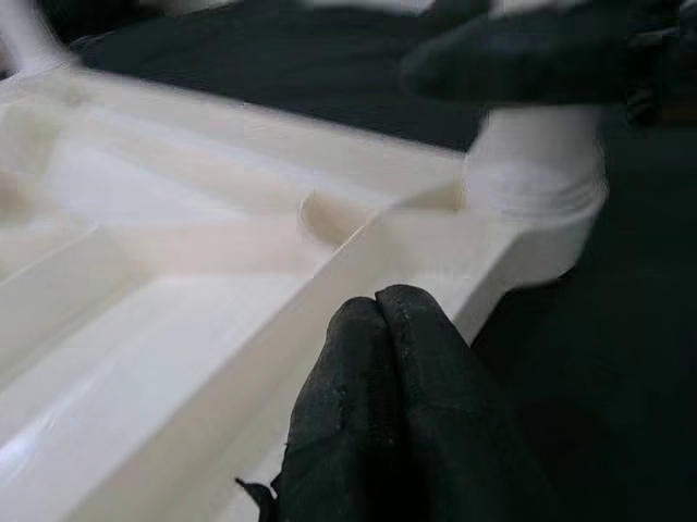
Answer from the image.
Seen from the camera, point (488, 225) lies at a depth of 18.6 centimeters.
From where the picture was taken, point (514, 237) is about 18.2 centimeters away.
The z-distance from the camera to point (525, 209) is 18.1 centimeters.
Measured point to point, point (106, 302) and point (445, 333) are 20.9 centimeters apart.
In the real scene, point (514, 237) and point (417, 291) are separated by 11.0 centimeters, point to point.
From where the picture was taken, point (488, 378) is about 6.4 centimeters away.
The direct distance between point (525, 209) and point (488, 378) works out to 13.4 centimeters.
